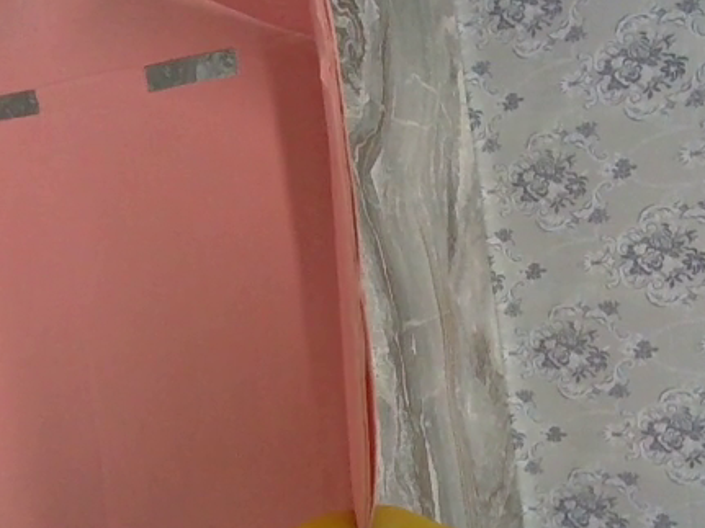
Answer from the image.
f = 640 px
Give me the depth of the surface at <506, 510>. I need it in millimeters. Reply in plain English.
Relative to the camera, the surface at <506, 510> sits at a depth of 396 mm.
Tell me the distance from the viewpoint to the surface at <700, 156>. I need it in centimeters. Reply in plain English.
Along the camera's viewing axis, the surface at <700, 156> is 37.7 cm out.
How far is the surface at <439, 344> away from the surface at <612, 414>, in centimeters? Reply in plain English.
The surface at <439, 344> and the surface at <612, 414> sit about 15.4 cm from each other.
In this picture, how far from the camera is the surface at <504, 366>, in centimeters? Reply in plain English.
Looking through the camera, the surface at <504, 366> is about 45.8 cm away.
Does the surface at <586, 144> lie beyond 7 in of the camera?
yes
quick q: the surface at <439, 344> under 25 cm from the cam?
no
